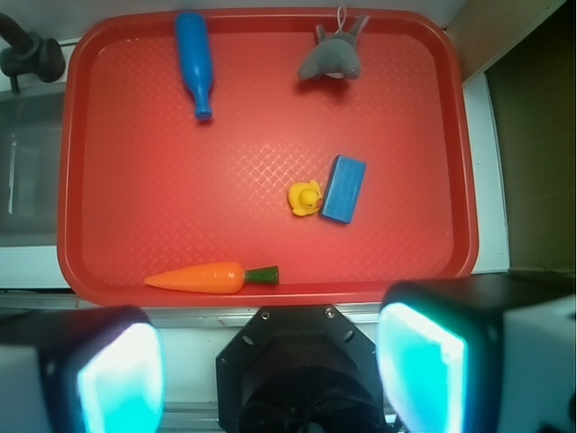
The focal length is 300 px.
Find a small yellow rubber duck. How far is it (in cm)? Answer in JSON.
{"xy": [306, 198], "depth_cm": 27.8}
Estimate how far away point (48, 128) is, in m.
0.307
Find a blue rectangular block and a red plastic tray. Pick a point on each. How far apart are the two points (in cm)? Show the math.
Blue rectangular block: pixel (343, 189), depth ≈ 28.5 cm
Red plastic tray: pixel (108, 270), depth ≈ 29.3 cm
Difference in the image plane ≈ 24.6 cm
Depth difference = 29.3 − 28.5 = 0.8 cm
Straight-line distance = √(difference in the image plane² + depth difference²) = √(24.6² + 0.8²) = 24.6 cm
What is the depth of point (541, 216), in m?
0.267
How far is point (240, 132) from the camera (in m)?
0.308
